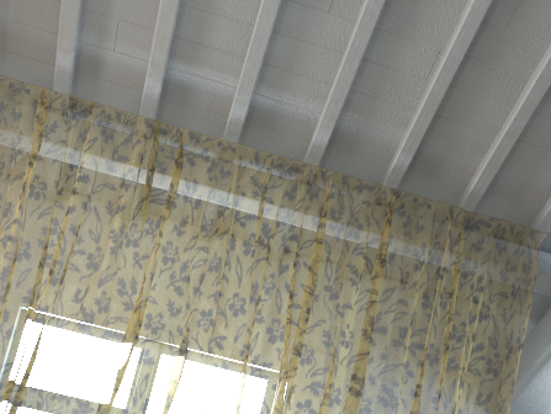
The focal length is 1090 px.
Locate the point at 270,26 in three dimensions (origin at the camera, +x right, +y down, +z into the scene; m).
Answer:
(-0.02, -0.81, 5.02)

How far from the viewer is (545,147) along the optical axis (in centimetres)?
538

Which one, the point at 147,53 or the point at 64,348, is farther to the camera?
the point at 64,348

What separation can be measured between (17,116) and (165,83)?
6.56 m

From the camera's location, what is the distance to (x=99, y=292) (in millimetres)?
11249

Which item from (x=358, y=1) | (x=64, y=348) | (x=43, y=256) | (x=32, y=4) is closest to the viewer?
(x=358, y=1)

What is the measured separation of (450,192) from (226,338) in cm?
575

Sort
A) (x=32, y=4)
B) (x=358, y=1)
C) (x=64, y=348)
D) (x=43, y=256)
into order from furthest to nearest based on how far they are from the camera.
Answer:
(x=43, y=256) → (x=64, y=348) → (x=32, y=4) → (x=358, y=1)

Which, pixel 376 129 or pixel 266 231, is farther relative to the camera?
pixel 266 231

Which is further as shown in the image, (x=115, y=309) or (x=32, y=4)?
(x=115, y=309)

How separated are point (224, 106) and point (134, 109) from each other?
470 millimetres

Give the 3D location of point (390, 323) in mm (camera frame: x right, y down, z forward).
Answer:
(1199, 1218, 11349)

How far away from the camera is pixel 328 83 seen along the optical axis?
531 centimetres

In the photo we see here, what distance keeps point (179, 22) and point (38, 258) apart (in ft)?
22.4

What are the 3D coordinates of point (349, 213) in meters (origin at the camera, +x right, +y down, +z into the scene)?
(0.77, 0.07, 11.33)

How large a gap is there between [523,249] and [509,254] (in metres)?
0.17

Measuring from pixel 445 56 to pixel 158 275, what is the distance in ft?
22.6

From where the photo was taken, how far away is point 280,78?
533 cm

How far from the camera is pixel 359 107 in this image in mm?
5393

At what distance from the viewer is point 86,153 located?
11.4 m

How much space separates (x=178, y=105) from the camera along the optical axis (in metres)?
5.59

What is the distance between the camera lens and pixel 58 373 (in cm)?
1092

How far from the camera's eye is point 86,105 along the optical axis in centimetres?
1176
